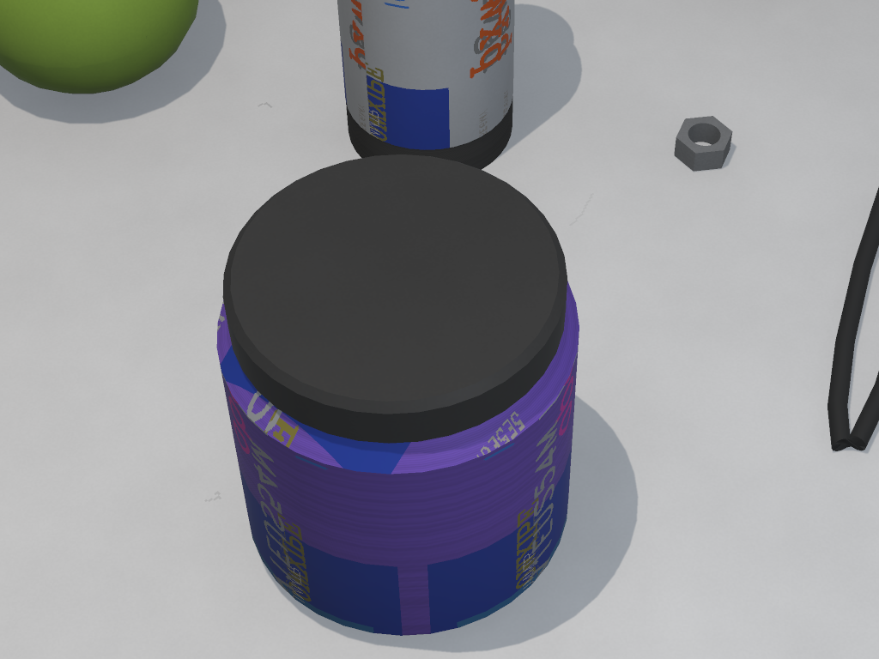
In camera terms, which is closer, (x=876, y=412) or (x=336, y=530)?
(x=336, y=530)

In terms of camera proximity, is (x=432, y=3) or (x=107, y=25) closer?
(x=432, y=3)

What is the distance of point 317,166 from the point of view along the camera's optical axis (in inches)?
22.73

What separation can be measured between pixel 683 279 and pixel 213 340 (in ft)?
0.473

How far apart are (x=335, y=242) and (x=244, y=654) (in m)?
0.117

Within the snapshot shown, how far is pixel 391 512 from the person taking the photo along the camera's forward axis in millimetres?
415

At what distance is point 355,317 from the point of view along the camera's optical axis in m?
0.407

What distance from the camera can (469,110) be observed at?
551 mm

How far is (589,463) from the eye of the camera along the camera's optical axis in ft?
1.640

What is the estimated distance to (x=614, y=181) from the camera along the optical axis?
570mm

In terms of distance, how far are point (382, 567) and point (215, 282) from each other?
14.4cm

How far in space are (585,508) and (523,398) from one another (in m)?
0.089

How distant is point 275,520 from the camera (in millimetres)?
442

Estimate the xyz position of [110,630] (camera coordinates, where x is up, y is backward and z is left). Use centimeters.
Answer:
(-8.0, -46.9, 8.7)

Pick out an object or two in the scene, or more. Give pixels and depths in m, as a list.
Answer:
- jar (401, 390): 0.393 m

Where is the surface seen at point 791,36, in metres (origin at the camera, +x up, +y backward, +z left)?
(0.101, -0.613, -0.122)

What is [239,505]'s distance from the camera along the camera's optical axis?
0.493 meters

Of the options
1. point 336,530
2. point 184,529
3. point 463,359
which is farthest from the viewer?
point 184,529
